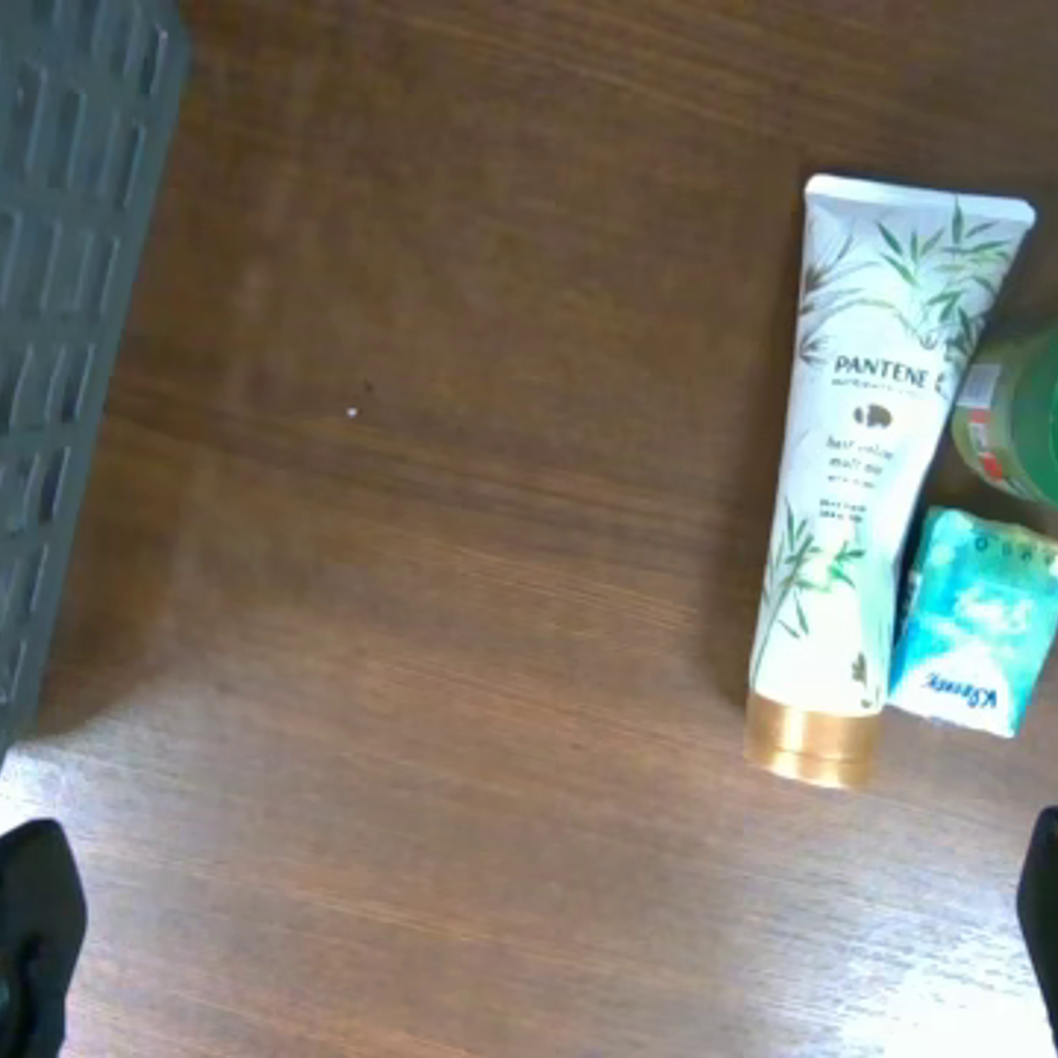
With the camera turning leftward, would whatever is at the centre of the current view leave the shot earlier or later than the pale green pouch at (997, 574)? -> later
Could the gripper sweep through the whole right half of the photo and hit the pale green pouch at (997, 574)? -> yes
